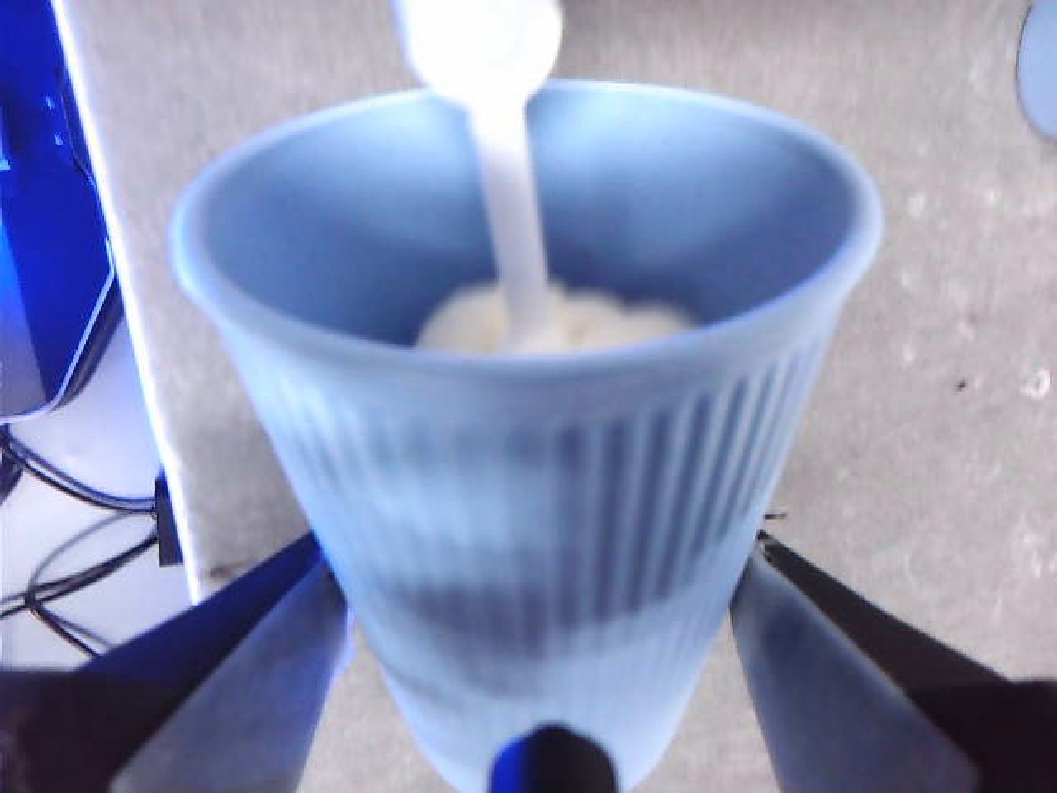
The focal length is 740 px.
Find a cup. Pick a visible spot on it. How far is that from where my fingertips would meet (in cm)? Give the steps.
Where the fingertips would meet: at (541, 537), depth ≈ 13.4 cm
Cup: at (529, 448), depth ≈ 6.5 cm
Ahead = object depth − fingertip depth = 6.5 − 13.4 = -6.9 cm
Right of the fingertips ≈ -0.1 cm
Down from the fingertips ≈ -2.1 cm
Total distance = √(ahead² + right² + down²) = √((-6.9)² + (-0.1)² + (-2.1)²) = 7.2 cm
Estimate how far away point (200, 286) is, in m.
0.07
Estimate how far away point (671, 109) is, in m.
0.11
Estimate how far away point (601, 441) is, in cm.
6.6
